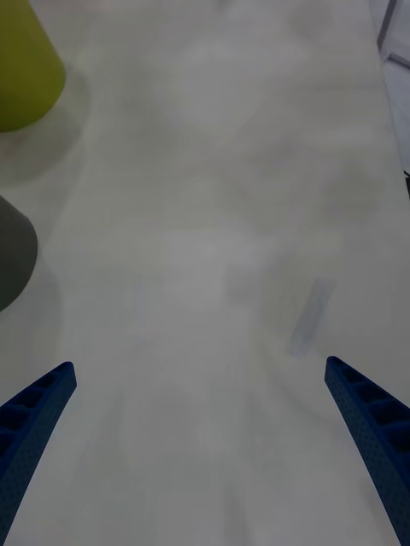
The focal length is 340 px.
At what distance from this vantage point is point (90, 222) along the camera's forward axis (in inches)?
16.62

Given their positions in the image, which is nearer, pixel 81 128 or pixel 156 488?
pixel 156 488

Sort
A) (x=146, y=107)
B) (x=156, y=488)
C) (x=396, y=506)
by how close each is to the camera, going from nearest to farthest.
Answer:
(x=396, y=506) < (x=156, y=488) < (x=146, y=107)

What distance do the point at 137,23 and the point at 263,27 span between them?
204mm

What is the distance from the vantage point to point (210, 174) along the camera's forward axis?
0.410 metres

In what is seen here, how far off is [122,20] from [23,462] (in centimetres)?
64.5

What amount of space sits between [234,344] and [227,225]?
0.134 metres

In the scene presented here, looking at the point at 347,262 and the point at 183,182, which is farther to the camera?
the point at 183,182

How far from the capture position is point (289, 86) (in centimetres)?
43.3

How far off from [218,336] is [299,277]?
104 mm

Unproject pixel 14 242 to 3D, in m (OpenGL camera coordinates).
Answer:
(-0.216, 0.037, -0.382)

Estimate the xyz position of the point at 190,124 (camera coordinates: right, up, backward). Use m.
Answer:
(-0.018, 0.198, -0.442)

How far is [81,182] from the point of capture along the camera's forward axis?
44.7 centimetres

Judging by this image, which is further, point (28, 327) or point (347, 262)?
point (28, 327)

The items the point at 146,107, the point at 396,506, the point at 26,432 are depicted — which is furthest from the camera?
the point at 146,107

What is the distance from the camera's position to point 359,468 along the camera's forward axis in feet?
0.939

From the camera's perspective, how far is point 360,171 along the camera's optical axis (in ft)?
1.229

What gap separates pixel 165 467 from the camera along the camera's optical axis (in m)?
0.318

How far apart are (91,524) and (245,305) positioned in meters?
0.256

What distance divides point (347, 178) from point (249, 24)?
29.5 centimetres

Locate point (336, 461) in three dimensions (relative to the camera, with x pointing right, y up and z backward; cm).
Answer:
(11.6, -16.4, -29.1)

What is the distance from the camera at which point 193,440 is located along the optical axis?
320 mm

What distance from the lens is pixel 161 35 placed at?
0.511m
